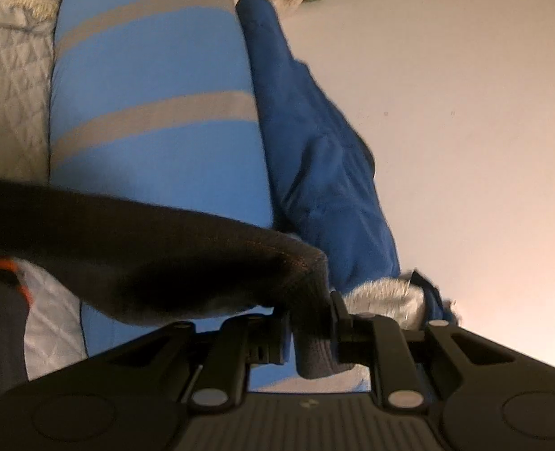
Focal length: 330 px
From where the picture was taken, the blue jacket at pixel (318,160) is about 45 centimetres away.
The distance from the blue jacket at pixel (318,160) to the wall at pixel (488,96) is 54 centimetres.
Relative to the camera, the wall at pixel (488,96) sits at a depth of 65 centimetres.
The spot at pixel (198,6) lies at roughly 43 centimetres from the camera.
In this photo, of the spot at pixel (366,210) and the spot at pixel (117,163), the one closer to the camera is the spot at pixel (117,163).
